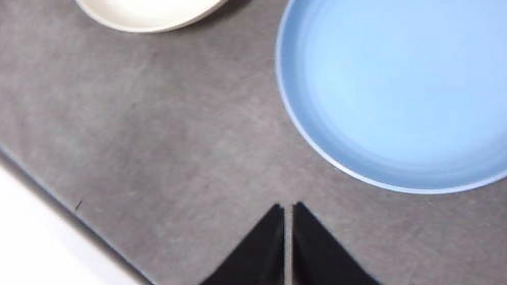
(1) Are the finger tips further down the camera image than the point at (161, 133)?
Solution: Yes.
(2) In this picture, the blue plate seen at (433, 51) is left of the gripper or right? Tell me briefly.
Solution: Going by the photo, right.
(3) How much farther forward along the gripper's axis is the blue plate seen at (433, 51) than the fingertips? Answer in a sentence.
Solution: The blue plate seen at (433, 51) is 8.4 in ahead.
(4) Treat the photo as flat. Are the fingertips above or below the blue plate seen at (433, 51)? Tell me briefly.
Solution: The fingertips appear below the blue plate seen at (433, 51) in the photo.
